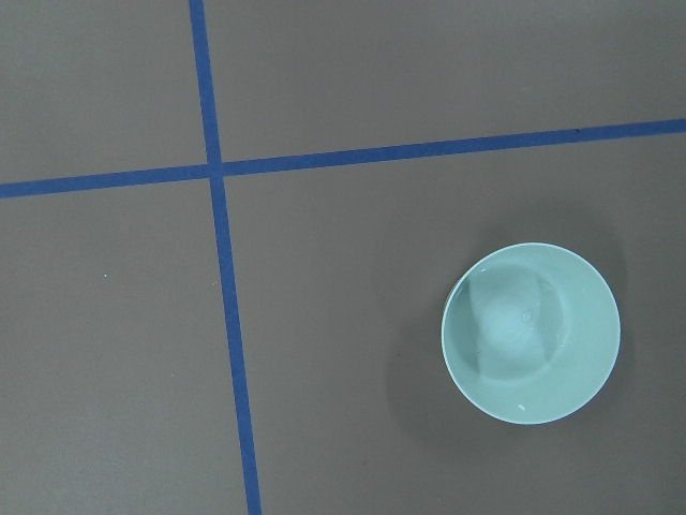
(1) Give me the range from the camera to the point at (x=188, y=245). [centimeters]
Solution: 36.4 centimetres, roughly.
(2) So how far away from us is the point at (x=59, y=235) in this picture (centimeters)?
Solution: Estimated at 36.0 centimetres.
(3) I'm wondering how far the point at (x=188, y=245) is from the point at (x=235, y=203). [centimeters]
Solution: About 4.6 centimetres.
